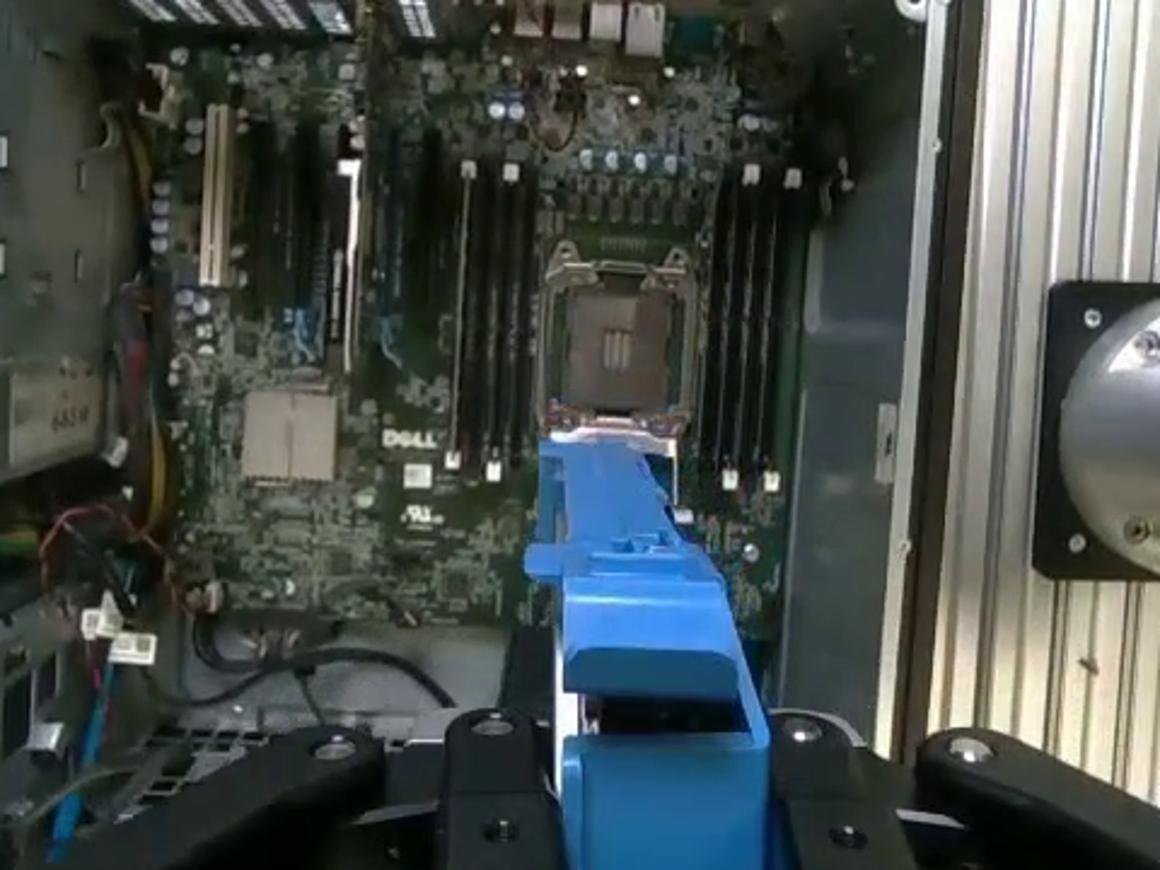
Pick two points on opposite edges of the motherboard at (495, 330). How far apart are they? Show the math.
Real size: about 30.9 cm
Endpoints: (171, 333), (795, 329)
Size in the image = sqrt((795 - 171)^2 + (333 - 329)^2) = 624 px
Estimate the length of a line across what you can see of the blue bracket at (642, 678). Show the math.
Real size: about 2.1 cm
Endpoints: (566, 690), (745, 663)
Size in the image = sqrt((745 - 566)^2 + (690 - 663)^2) = 181 px
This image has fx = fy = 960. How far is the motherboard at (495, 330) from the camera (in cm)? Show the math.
Depth = focal length * real size / size in the image = 960 * 30.9 / 624 = 47.5 cm
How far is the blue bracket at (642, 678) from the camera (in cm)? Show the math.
Depth = focal length * real size / size in the image = 960 * 2.1 / 181 = 11.1 cm
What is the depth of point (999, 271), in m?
0.509
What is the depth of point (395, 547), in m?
0.481
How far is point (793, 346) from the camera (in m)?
0.481
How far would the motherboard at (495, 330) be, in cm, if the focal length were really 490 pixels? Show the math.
Depth = focal length * real size / size in the image = 490 * 30.9 / 624 = 24.3 cm
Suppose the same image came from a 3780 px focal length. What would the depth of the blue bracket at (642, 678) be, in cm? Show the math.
Depth = focal length * real size / size in the image = 3780 * 2.1 / 181 = 43.9 cm
